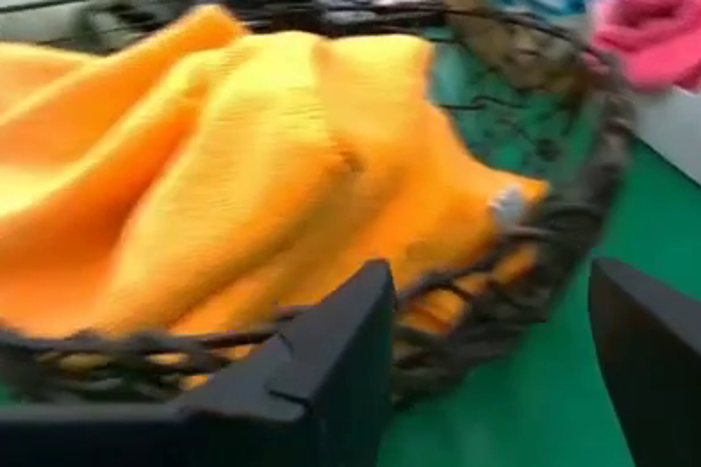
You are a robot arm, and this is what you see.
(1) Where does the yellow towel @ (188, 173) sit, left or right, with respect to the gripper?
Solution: left
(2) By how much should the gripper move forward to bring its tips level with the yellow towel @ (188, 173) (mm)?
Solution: 105
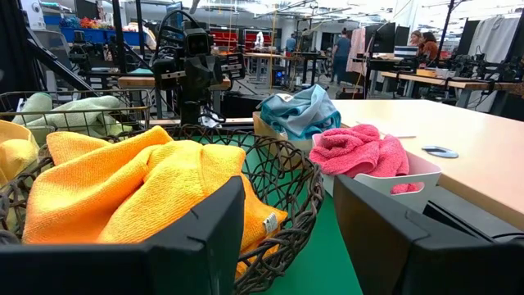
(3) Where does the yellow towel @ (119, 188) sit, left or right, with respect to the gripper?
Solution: left
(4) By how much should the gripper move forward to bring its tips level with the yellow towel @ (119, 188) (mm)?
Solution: 134
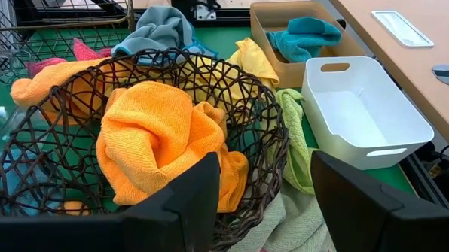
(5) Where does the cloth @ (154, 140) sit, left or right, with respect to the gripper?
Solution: left
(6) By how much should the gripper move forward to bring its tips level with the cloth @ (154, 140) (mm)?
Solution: 129
